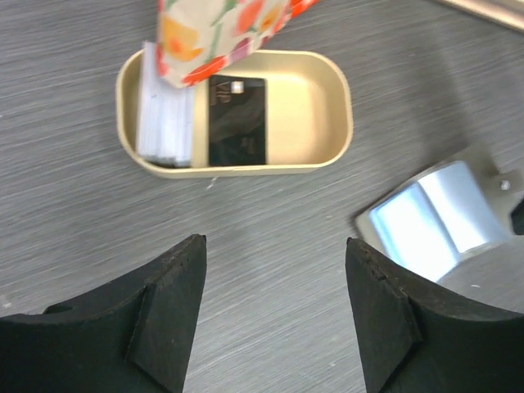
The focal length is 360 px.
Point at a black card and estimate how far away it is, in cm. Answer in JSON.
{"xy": [236, 93], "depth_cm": 32.4}
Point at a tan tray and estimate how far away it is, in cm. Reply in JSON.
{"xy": [308, 94], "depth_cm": 34.4}
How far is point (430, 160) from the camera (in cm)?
37.6
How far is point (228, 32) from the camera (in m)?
0.20
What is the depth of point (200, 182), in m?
0.31
